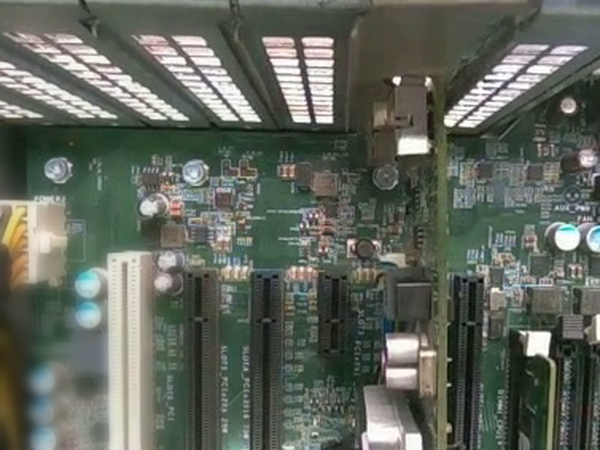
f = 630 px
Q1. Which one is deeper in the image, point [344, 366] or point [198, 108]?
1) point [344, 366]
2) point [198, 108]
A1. 1) point [344, 366]

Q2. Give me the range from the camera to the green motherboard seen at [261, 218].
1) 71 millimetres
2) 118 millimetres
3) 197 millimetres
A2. 3) 197 millimetres

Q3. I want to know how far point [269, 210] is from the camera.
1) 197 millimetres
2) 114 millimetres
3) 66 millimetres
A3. 1) 197 millimetres

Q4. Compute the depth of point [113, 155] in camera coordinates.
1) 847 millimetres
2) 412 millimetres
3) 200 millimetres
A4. 3) 200 millimetres

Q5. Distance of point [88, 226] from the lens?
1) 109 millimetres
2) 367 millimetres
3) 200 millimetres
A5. 3) 200 millimetres

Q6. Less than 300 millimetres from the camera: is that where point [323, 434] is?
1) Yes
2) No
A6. 1) Yes

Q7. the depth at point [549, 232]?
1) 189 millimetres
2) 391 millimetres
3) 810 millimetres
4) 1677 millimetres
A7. 1) 189 millimetres

